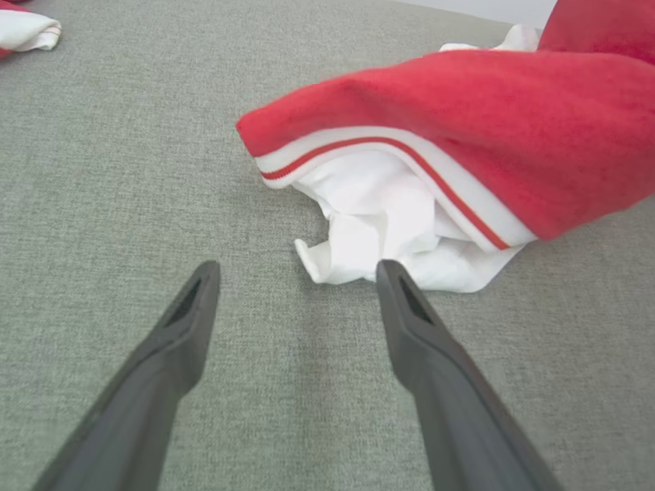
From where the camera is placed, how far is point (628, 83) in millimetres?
123

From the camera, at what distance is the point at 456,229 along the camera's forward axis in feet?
0.520

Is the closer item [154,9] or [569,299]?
[569,299]

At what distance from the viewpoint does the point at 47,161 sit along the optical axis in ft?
0.512

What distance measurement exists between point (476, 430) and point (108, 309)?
122 millimetres

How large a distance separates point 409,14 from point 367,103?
27.8cm

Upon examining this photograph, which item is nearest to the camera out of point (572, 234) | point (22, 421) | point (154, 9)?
point (22, 421)

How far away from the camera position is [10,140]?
158 mm

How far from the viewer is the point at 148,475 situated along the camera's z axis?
0.212 ft

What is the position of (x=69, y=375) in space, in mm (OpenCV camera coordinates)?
(-84, 43, 121)

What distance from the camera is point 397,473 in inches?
5.25

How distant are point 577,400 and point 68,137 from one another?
0.242 meters

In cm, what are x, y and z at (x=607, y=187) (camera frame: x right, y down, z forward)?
(9.3, -2.0, 13.7)

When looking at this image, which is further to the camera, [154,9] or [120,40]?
[154,9]

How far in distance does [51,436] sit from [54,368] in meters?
0.021

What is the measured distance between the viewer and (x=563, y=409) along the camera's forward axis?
15.9cm

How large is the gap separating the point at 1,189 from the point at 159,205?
6.4cm

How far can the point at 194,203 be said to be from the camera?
0.162 m

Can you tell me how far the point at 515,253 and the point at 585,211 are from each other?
0.152ft

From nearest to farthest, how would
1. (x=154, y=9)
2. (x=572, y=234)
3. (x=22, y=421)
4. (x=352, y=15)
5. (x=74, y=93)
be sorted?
(x=22, y=421)
(x=74, y=93)
(x=572, y=234)
(x=154, y=9)
(x=352, y=15)

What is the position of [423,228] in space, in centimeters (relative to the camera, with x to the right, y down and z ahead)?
(3.4, -0.6, 14.7)

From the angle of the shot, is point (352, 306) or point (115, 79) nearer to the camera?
point (352, 306)

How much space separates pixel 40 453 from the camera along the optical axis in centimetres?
11.0
